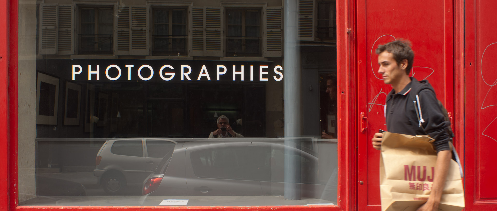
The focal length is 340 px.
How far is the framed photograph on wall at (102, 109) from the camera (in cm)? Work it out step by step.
Edges: (103, 92), (100, 126)
Physical size ≈ 36.7 cm
Apparent size = sqrt((103 - 100)^2 + (126 - 92)^2) = 34 px
Depth = focal length * physical size / apparent size = 340 * 36.7 / 34 = 367.0 cm
